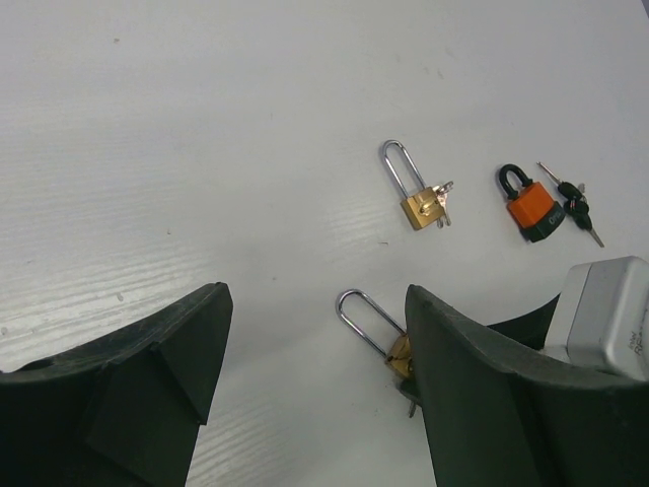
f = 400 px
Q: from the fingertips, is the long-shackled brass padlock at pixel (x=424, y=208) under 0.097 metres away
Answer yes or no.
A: No.
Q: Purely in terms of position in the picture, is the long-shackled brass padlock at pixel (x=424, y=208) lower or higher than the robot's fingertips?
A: Higher.
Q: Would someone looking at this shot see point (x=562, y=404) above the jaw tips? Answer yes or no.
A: No.
